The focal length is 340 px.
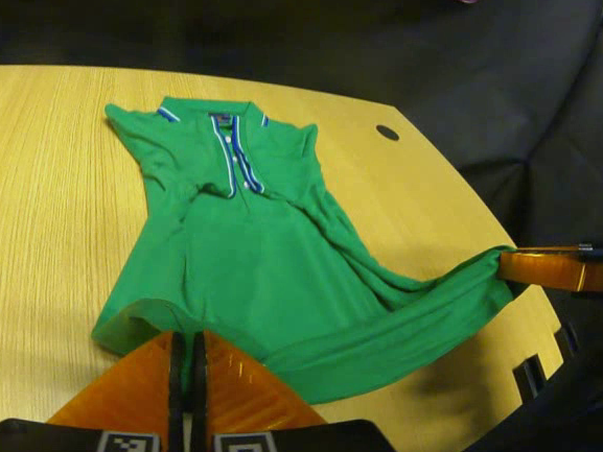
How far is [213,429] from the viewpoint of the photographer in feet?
0.244

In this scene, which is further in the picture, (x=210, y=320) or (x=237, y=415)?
(x=210, y=320)

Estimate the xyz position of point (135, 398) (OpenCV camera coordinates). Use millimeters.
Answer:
(-44, 60, 79)

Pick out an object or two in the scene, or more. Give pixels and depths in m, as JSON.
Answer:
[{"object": "green polo shirt", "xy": [249, 251], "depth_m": 0.255}]

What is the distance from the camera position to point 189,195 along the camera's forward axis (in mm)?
259

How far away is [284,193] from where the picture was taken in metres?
0.308

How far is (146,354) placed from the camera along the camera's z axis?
106mm

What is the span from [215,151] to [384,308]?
0.228 metres

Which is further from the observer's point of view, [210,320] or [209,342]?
[210,320]

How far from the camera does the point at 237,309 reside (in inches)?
8.64

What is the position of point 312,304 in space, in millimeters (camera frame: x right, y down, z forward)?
(11, 66, 247)

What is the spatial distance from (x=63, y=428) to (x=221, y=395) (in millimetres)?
50

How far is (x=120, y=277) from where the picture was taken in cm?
20.1

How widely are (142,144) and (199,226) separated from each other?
0.391 feet

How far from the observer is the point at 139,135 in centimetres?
28.4

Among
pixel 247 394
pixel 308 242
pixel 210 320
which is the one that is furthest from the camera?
pixel 308 242

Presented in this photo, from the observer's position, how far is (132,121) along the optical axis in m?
0.293

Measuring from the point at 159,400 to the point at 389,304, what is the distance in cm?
22.9
